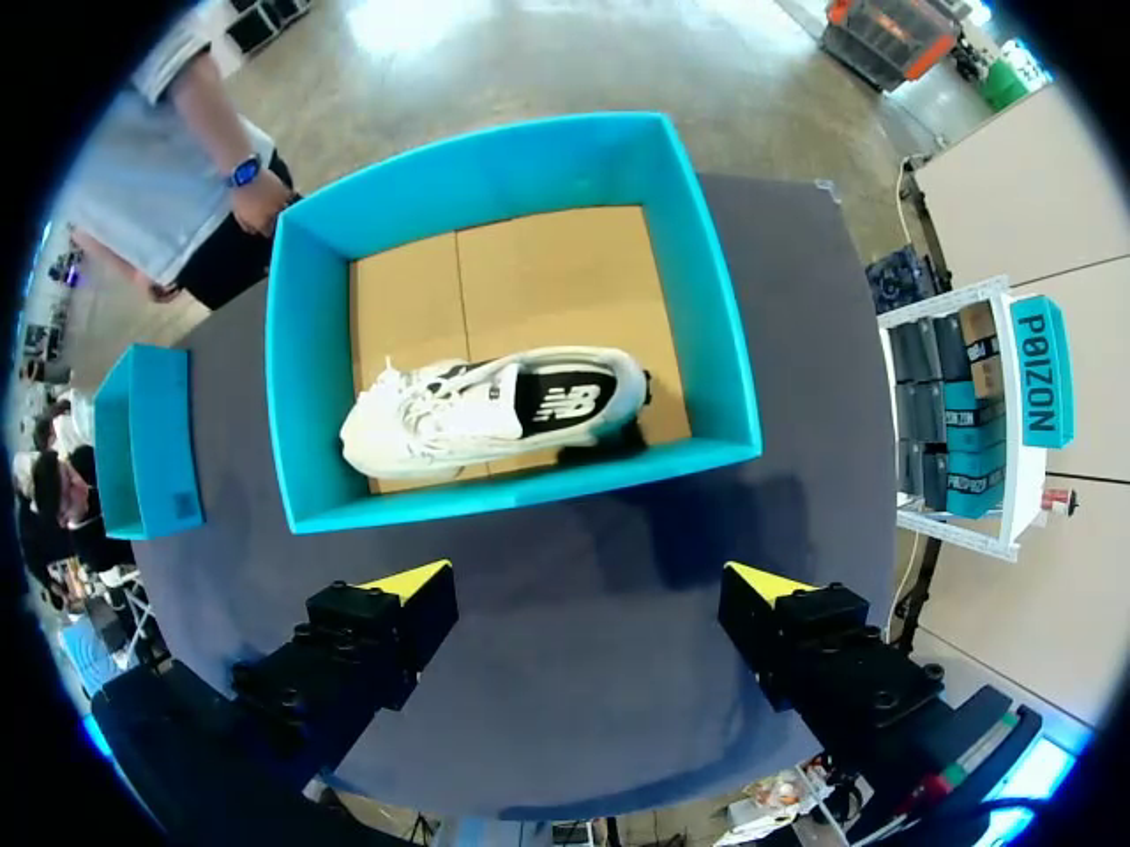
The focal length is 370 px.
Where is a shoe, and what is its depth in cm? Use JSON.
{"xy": [436, 419], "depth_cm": 27.1}
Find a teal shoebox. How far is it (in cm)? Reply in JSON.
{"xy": [578, 159], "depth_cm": 27.6}
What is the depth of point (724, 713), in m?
0.388
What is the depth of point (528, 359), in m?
0.274
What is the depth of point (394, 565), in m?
0.366
